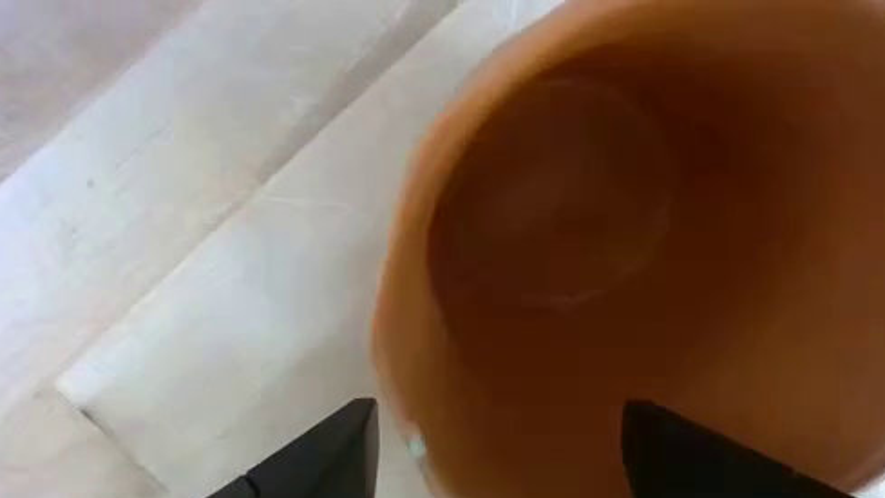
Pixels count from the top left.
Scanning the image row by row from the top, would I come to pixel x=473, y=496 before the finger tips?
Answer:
No
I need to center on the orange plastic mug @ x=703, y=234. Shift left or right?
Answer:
Right
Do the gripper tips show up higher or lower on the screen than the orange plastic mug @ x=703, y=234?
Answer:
Lower
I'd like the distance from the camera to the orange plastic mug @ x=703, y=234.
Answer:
Around 14.8 centimeters
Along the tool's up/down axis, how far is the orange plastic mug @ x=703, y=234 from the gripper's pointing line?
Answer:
2.5 centimeters up
